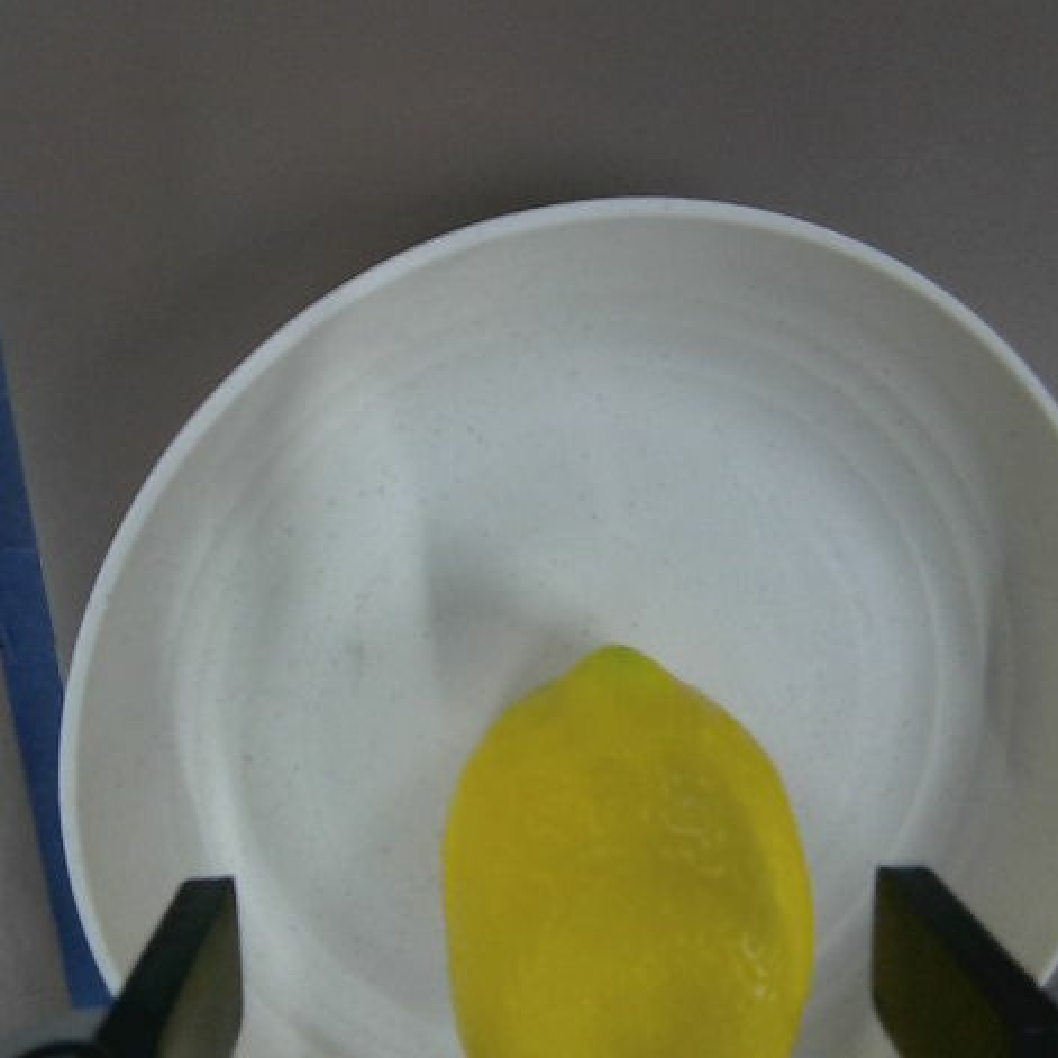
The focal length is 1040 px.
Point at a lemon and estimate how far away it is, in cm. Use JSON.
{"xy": [630, 890], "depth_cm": 15.1}
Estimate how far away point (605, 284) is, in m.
0.184
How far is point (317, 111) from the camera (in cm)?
18.3
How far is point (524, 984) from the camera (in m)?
0.155
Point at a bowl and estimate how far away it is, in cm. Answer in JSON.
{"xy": [699, 434], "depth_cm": 20.0}
